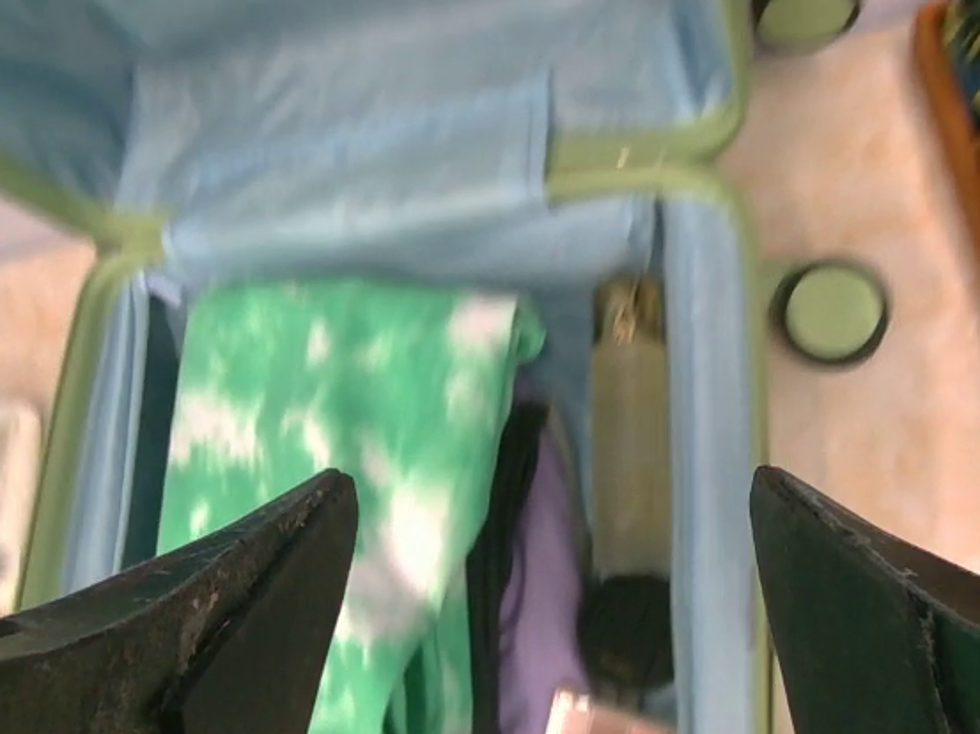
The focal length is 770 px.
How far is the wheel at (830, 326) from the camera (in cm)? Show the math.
Physical size ~ 6.4 cm
Edge pixels: (830, 259), (830, 366)
Size in the image = 366 - 259 = 107 px
Distance = focal length * physical size / size in the image = 770 * 6.4 / 107 = 46.1 cm
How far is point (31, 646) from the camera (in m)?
0.066
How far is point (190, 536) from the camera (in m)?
0.428
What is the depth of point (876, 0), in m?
0.459
